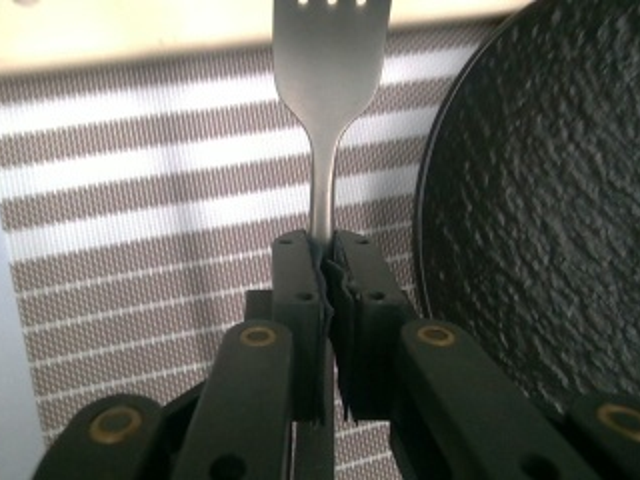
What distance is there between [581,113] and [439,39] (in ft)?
0.215

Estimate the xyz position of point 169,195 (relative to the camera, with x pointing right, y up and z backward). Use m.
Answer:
(-0.057, 0.017, -0.158)

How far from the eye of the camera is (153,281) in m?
0.158

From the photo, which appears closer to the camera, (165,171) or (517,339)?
(165,171)

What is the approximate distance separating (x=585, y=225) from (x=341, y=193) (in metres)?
0.104

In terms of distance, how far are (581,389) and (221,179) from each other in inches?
6.62

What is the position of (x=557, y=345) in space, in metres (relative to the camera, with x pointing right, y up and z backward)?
(0.096, -0.043, -0.185)

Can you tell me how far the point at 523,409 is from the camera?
5.6 centimetres

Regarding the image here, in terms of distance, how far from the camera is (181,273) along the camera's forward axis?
0.525 feet

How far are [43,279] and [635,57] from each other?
248 mm

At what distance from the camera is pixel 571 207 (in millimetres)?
189

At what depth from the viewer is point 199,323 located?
0.162 m

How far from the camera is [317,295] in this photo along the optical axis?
0.259 feet

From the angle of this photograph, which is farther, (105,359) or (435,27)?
(435,27)

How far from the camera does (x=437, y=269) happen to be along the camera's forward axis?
16.2 cm

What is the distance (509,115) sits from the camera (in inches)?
6.88

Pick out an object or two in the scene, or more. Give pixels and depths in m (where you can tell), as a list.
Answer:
- black plate (579, 211): 0.190 m
- fork (329, 91)
